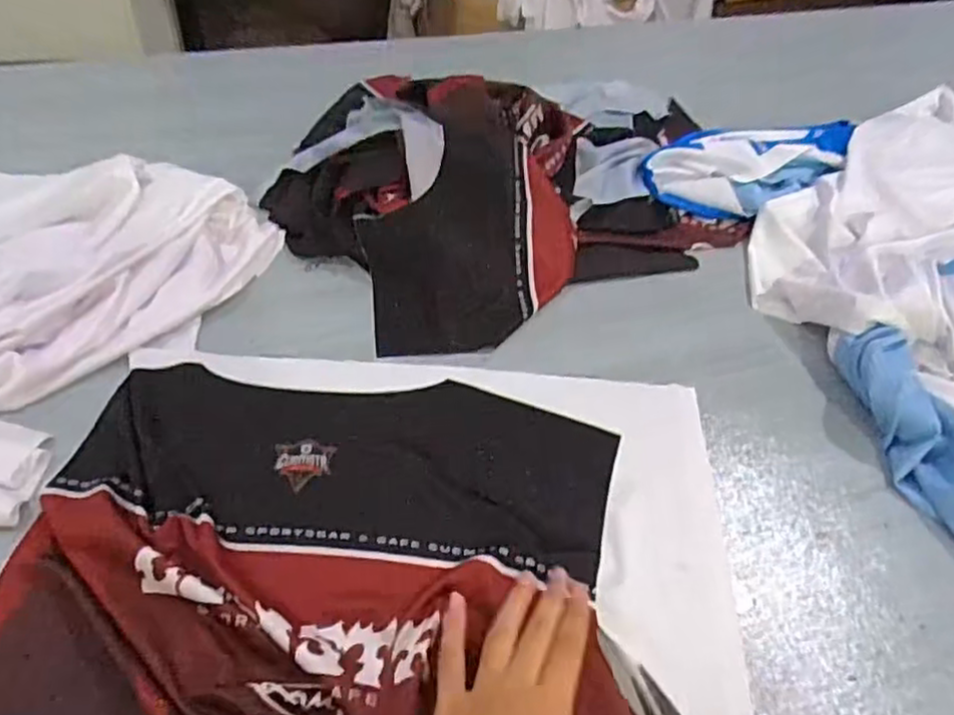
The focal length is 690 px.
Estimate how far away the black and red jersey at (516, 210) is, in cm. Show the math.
Endpoints: (300, 257), (683, 109)
Physical size ≈ 40.7 cm
Size in pixels = sqrt((683 - 300)^2 + (257 - 109)^2) = 411 px
Depth = focal length * physical size / size in pixels = 690 * 40.7 / 411 = 68.3 cm
